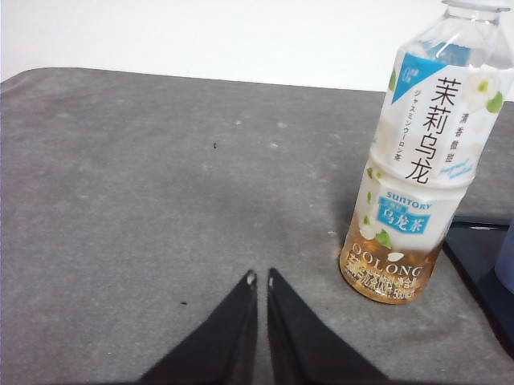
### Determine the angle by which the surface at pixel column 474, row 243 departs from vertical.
Approx. 89 deg

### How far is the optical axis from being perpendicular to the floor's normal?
Approx. 34 deg

